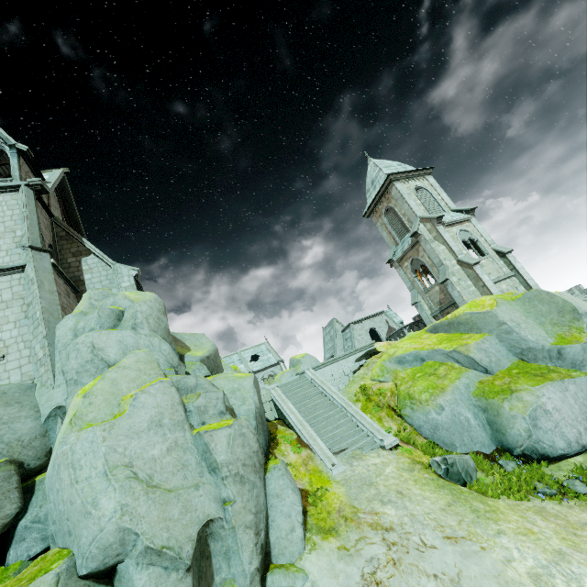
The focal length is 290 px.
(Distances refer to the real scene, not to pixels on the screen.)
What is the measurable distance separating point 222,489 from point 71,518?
316 cm

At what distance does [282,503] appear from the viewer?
8.73 m

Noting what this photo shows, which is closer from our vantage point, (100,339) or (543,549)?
(543,549)

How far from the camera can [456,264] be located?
23766mm

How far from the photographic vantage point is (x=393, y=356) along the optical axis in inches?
696

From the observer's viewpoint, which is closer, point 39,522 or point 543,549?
point 543,549

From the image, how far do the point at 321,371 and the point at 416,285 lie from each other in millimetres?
13921

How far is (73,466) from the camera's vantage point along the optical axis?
644 centimetres

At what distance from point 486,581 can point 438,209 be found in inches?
1042

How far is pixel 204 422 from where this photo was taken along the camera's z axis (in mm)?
8719

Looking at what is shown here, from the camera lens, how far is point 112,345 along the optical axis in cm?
1079

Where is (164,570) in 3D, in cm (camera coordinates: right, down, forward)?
(-259, 556, 590)

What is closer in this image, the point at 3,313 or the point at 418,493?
the point at 418,493

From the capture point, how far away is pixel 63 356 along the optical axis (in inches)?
428

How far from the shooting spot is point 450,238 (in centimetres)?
2425

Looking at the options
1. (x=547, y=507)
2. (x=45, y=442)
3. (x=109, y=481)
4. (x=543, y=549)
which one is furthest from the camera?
(x=45, y=442)

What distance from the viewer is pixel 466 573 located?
7.16 metres

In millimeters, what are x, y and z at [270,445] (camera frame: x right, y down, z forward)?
(-1023, 6643, 12844)

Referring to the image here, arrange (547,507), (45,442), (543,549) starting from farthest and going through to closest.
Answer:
(45,442) → (547,507) → (543,549)

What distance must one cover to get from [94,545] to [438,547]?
8.30 meters

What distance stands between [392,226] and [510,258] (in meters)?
10.2

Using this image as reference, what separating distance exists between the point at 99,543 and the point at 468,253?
26959 mm

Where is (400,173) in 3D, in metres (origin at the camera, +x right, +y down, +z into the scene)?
(10.09, -11.30, 27.72)
